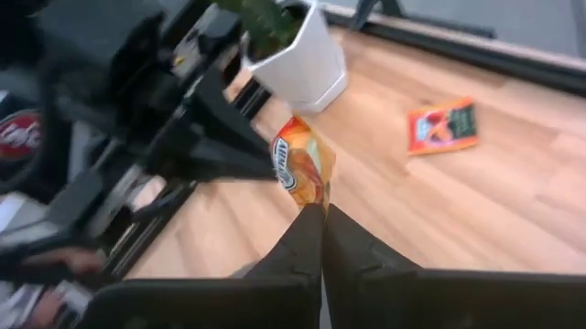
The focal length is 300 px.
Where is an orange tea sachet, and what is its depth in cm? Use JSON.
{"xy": [301, 166], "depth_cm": 12.4}
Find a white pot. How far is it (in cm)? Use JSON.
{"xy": [307, 58], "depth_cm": 41.6}
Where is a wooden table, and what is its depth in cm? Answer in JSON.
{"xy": [385, 192], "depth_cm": 37.6}
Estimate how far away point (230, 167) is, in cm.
18.9
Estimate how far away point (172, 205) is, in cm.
62.1
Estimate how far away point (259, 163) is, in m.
0.191
